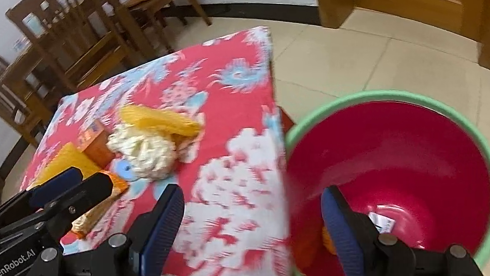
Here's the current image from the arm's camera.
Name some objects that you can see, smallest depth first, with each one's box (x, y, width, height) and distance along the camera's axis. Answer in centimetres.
- yellow plastic package: [120, 104, 80, 40]; 27.5 cm
- orange box: [78, 120, 37, 48]; 29.5 cm

